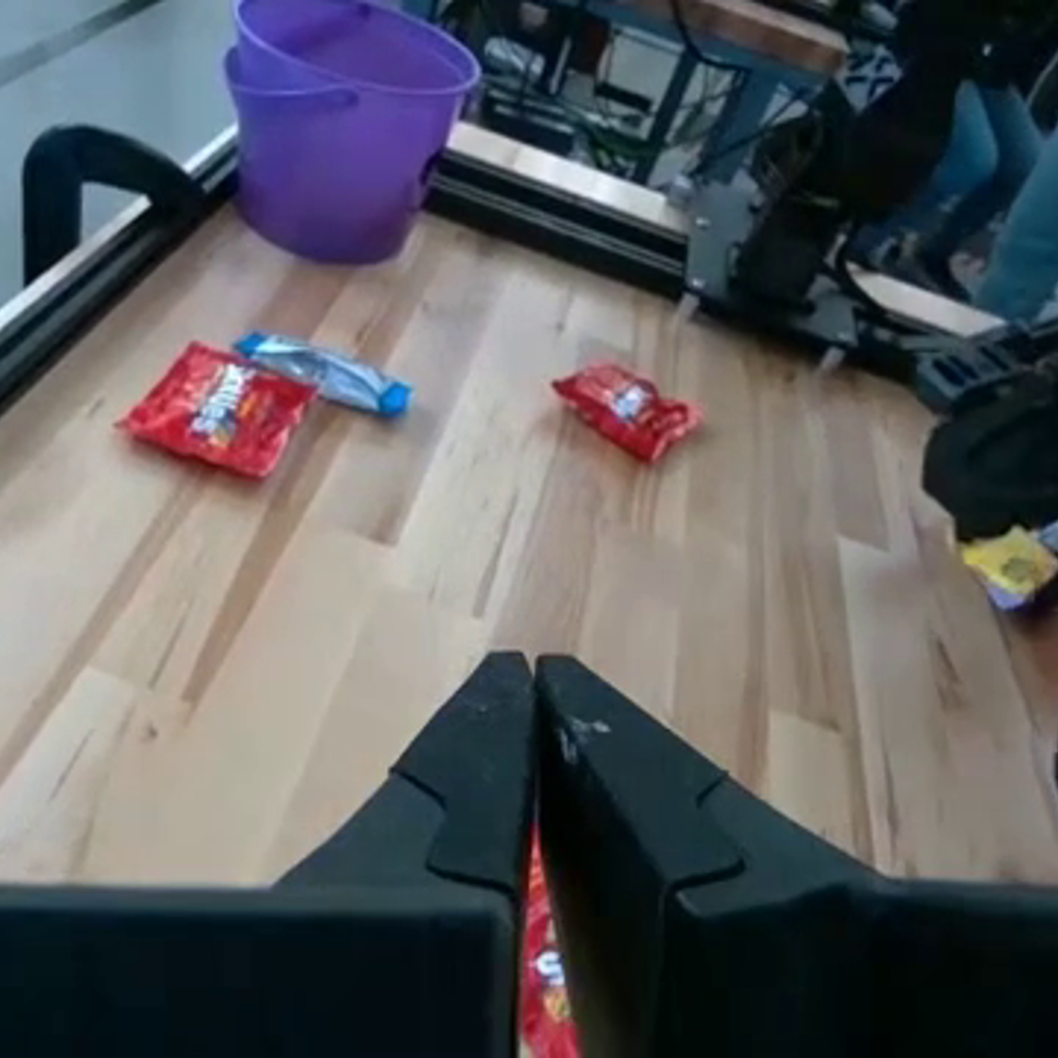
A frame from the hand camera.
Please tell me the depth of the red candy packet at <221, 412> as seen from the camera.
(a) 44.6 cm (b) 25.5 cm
a
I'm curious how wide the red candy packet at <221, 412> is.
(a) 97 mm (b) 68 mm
b
